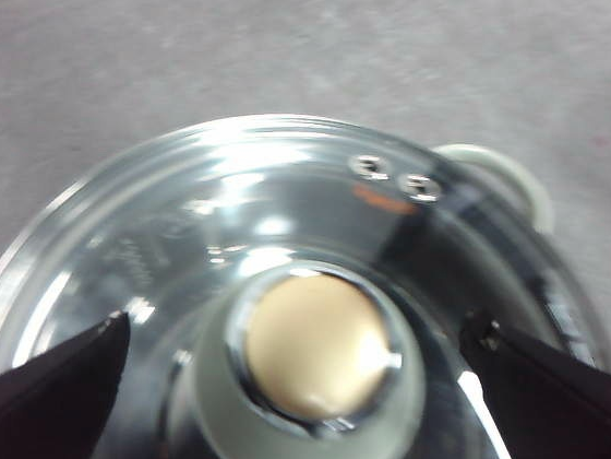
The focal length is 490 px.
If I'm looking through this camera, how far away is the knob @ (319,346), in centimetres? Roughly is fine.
Approx. 13 centimetres
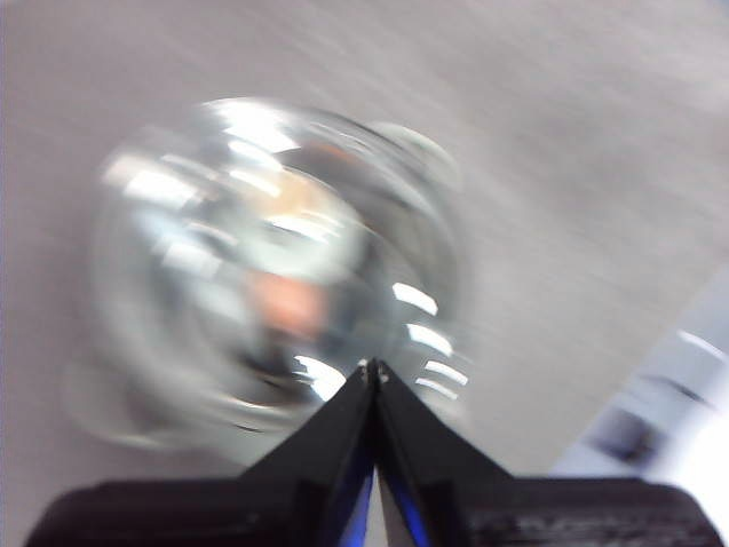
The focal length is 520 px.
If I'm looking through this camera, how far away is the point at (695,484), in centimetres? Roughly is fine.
Approx. 45 centimetres
